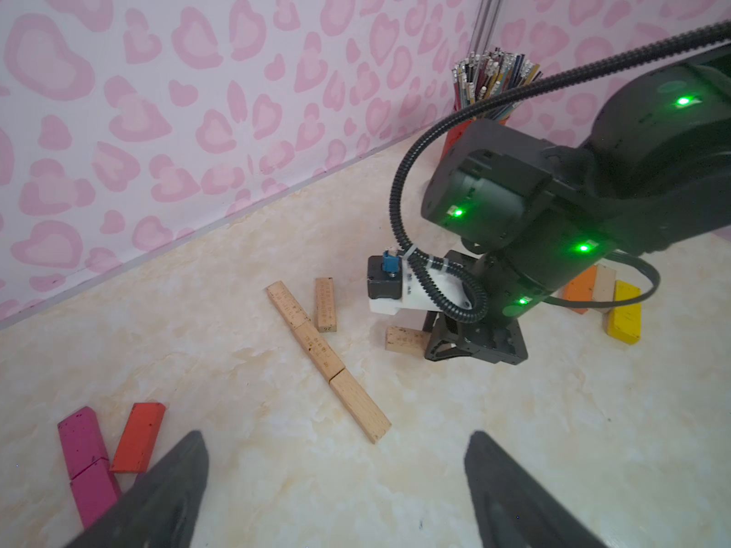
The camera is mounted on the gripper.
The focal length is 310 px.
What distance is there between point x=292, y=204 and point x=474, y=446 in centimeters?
~50.8 cm.
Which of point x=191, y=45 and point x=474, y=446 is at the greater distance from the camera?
Point x=191, y=45.
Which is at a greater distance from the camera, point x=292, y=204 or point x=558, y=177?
Point x=292, y=204.
